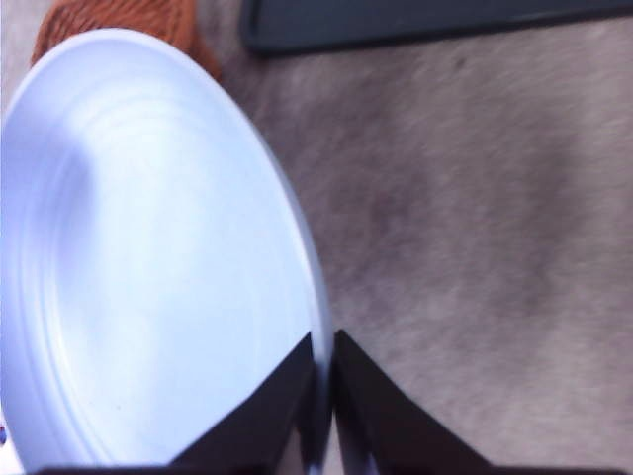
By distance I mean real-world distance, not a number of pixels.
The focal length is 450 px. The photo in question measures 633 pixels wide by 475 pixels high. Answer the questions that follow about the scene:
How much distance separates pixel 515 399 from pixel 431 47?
0.586 ft

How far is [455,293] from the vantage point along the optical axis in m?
0.214

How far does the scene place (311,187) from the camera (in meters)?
0.271

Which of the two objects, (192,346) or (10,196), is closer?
(192,346)

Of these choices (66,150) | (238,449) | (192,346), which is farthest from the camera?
(66,150)

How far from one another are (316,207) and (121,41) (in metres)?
0.144

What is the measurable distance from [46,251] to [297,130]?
0.153 m

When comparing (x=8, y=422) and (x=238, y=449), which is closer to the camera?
(x=238, y=449)

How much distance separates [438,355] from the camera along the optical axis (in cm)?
21.4

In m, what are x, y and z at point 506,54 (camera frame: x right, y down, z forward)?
(0.087, -0.087, 0.217)

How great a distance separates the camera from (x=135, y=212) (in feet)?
0.570

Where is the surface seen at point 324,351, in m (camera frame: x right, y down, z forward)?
(0.000, 0.026, 0.101)

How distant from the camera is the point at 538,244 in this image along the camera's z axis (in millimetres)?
197

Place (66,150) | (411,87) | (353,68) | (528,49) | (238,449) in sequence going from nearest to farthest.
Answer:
(238,449)
(66,150)
(528,49)
(411,87)
(353,68)

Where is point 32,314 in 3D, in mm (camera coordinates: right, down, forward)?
(-134, 36, 206)

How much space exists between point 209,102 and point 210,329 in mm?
75

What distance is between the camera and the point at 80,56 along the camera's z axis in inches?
6.05

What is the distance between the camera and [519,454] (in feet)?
0.622

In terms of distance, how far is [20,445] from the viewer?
0.188 m

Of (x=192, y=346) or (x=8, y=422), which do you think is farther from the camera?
(x=8, y=422)

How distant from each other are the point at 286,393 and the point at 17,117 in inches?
6.36

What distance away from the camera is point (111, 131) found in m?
0.170

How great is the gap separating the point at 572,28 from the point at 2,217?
26.9cm
